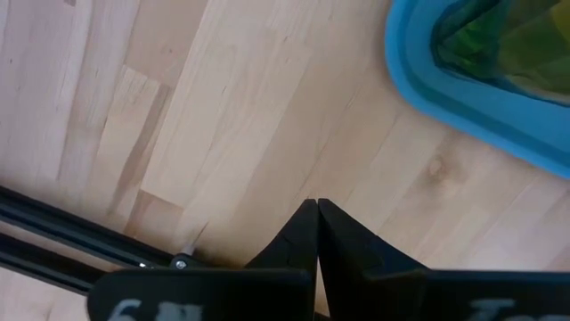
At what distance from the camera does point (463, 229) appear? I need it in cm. 29.8 cm
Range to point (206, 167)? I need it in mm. 272 mm
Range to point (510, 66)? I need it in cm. 15.3 cm
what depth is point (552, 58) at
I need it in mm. 129 mm
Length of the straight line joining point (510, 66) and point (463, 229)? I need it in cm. 19.9 cm
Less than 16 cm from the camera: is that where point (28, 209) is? Nope
